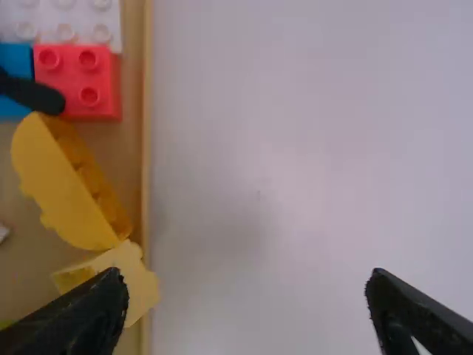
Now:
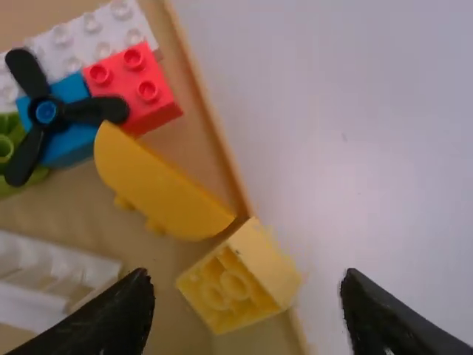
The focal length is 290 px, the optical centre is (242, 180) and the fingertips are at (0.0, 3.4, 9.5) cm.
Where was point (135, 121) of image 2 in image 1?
[69, 117]
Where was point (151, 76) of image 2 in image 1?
[98, 85]
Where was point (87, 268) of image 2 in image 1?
out of view
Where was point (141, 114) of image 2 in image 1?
[77, 113]
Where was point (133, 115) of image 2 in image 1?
[68, 111]
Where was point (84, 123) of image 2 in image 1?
[19, 100]
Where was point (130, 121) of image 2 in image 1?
[64, 116]
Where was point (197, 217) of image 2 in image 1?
[87, 231]
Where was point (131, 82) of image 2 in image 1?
[77, 81]
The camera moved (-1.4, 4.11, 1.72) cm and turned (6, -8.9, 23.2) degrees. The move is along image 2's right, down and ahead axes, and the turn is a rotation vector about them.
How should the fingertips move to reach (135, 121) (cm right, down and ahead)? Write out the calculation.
Match in image 1: (69, 117)
Lens distortion: small
With the camera's turn undone = (69, 117) rotated by (-6, 8.9, -23.2) degrees = (121, 209)
Parallax in y = 209 - 121 = 88 px
Pixels from centre = 209 - 180 = 29 px
Depth = (focal length * move down - pixels from centre * move ahead) / parallax = (290 * 4.11 - 29 * 1.72) / 88 = (1191.9 - 49.88) / 88 = 1142.02 / 88 = 13.0 cm
Right of the camera = (x - centre x) * depth / focal length = (135 - 242) * 13.0 / 290 = -4.8 cm
Down from the camera = (y - centre y) * depth / focal length = (121 - 180) * 13.0 / 290 = -2.6 cm
Offset = (right, down, depth) - fingertips = (-4.8, -2.6, 13.0) - (0.0, 3.4, 9.5) = (-4.8, -6.0, 3.5) cm
Between the fingers? no
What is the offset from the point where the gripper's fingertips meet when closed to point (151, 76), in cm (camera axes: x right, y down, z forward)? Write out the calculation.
Match in image 1: (98, 85)
Lens distortion: small
With the camera's turn undone = (98, 85) rotated by (-6, 8.9, -23.2) degrees = (134, 172)
Parallax in y = 172 - 76 = 96 px
Pixels from centre = 172 - 180 = -8 px
Depth = (focal length * move down - pixels from centre * move ahead) / parallax = (290 * 4.11 - (-8) * 1.72) / 96 = (1191.9 - (-13.76)) / 96 = 1205.66 / 96 = 12.6 cm
Right of the camera = (x - centre x) * depth / focal length = (151 - 242) * 12.6 / 290 = -4.0 cm
Down from the camera = (y - centre y) * depth / focal length = (76 - 180) * 12.6 / 290 = -4.5 cm
Offset = (right, down, depth) - fingertips = (-4.0, -4.5, 12.6) - (0.0, 3.4, 9.5) = (-4.0, -7.9, 3.1) cm
Between the fingers? no
